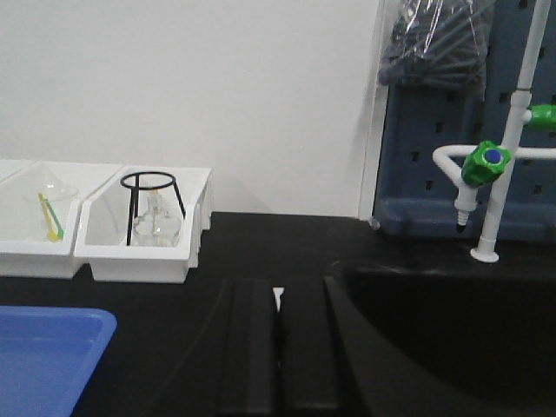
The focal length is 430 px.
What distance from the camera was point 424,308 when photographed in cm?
68.8

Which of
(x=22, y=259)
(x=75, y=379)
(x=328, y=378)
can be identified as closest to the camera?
(x=328, y=378)

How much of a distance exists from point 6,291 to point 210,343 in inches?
24.54

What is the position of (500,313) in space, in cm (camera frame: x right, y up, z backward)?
(35.6, -18.7, -68.8)

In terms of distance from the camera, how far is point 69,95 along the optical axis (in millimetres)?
797

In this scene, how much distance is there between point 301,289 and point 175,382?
0.043 metres

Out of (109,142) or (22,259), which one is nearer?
(22,259)

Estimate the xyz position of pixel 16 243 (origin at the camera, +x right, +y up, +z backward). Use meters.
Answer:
(-0.354, -0.065, -0.584)

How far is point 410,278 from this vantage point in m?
0.673

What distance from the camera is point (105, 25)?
755 millimetres

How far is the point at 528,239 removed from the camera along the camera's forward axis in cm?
76.0

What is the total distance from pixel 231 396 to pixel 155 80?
78.6 centimetres

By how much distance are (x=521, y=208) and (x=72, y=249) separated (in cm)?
76.9

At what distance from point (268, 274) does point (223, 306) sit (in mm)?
567

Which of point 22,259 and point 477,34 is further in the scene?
point 477,34

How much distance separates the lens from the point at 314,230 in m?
0.807

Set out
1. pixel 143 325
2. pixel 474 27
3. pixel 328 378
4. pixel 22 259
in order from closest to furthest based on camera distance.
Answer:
pixel 328 378, pixel 143 325, pixel 22 259, pixel 474 27

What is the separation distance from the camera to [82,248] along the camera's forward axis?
57.9cm

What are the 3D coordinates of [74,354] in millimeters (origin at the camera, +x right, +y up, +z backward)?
(-226, -176, -480)

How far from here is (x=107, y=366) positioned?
470mm

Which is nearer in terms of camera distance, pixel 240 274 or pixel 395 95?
pixel 240 274

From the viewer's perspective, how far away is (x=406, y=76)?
678 millimetres
